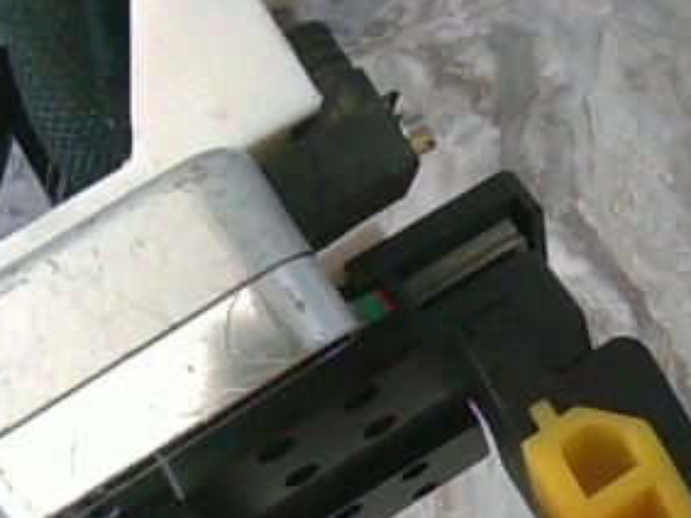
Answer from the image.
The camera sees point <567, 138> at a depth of 53 cm.
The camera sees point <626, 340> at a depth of 15 cm.
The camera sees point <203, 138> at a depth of 11 cm.
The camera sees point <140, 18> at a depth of 11 cm.
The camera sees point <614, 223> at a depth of 48 cm.
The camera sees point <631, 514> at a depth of 15 cm.
